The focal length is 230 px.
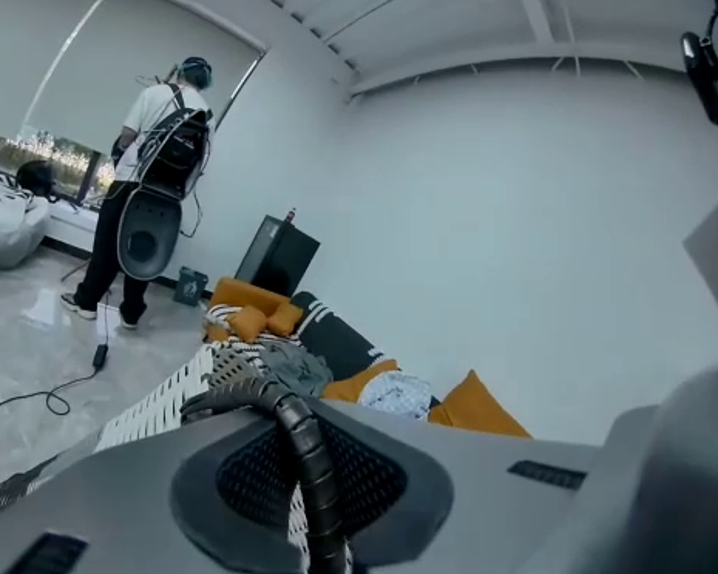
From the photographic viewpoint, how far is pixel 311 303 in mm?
1577

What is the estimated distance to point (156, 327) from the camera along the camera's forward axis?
113.2 cm

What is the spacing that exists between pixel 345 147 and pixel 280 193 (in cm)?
77.0

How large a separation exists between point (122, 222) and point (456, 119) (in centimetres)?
205.4

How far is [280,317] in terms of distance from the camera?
134.0 centimetres

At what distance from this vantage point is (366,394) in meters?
0.779

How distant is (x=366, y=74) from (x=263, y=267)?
2255 millimetres

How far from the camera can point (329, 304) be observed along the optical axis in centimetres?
156.4

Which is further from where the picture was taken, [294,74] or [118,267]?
[294,74]

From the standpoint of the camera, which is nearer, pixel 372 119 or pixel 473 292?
pixel 473 292

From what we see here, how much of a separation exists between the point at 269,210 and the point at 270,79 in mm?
1260

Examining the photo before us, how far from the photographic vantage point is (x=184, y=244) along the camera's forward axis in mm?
1637

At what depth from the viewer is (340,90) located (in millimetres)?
2040

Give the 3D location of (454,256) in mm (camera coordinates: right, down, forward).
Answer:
(474, -146, 1152)

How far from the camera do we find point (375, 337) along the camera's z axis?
127.7cm

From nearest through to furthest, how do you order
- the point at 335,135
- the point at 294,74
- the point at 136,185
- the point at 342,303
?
the point at 136,185 < the point at 342,303 < the point at 294,74 < the point at 335,135

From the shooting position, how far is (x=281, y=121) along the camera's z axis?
180.4cm

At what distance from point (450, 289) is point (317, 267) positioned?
1008 mm

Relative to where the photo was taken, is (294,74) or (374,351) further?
(294,74)

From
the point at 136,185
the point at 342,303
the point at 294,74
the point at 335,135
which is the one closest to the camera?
the point at 136,185

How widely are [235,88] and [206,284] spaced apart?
1.856 metres

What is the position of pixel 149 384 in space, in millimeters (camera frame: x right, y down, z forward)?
(-958, 481, 765)

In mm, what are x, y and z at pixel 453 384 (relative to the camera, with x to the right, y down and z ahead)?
(411, 410, 959)
